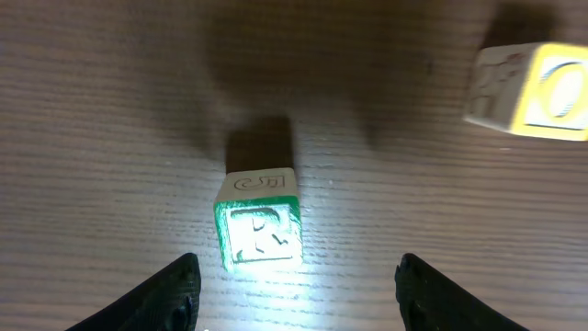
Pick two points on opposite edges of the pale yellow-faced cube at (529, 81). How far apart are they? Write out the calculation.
Real size ≈ 3.0 cm
Edge pixels: (525, 135), (533, 43)
Size in the image = √((533 - 525)² + (135 - 43)²) = 92 px
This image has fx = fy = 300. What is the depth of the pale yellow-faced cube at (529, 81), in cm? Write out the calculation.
Distance = focal length × real size / size in the image = 300 × 3.0 / 92 = 9.8 cm
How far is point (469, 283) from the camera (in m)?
0.159
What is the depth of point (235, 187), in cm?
11.3
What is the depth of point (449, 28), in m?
0.118
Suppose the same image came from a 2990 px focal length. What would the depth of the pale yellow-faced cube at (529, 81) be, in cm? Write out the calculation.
Distance = focal length × real size / size in the image = 2990 × 3.0 / 92 = 97.5 cm
